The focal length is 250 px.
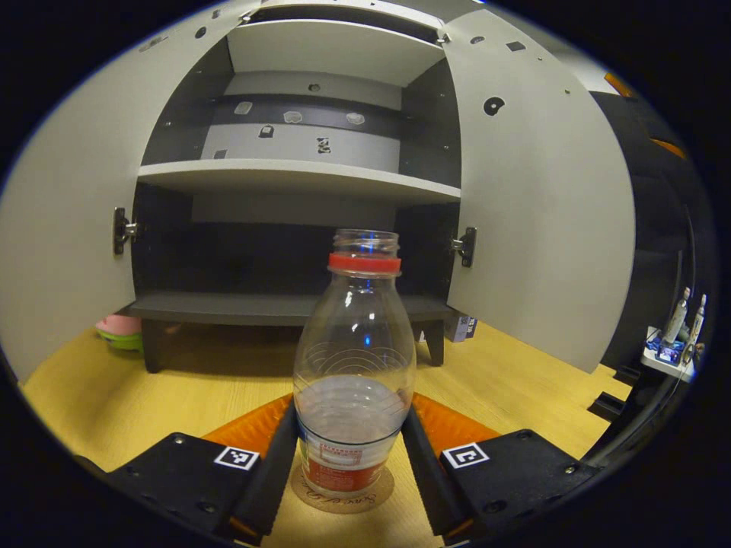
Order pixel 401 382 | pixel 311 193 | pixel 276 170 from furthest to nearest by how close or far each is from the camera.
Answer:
pixel 311 193, pixel 276 170, pixel 401 382

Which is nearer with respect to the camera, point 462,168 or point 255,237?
point 462,168

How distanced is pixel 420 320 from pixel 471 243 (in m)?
0.140

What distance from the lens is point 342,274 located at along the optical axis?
0.334 feet

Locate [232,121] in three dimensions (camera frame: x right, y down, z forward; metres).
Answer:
(-0.316, -0.430, 0.417)

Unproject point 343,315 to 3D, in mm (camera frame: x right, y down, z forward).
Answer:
(-9, 20, 99)

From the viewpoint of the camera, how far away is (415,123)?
1.582 feet

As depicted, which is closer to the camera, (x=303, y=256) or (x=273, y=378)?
(x=273, y=378)

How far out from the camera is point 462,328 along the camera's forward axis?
447 mm

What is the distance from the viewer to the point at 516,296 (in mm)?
244

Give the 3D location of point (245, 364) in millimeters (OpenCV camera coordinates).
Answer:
(-182, 159, 317)

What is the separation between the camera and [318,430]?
9.7 centimetres

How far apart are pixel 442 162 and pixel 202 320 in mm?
497

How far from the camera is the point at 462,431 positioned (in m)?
0.087

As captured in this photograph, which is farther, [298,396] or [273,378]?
[273,378]

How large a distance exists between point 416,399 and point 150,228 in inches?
16.41

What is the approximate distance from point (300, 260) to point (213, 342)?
28.9cm

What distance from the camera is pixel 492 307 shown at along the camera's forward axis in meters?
0.277

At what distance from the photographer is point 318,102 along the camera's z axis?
0.469 metres

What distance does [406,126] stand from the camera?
52.8 centimetres

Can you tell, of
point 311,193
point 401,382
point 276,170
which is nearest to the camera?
point 401,382

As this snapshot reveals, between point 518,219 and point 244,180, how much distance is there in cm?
37.4

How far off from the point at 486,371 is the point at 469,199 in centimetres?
32.6
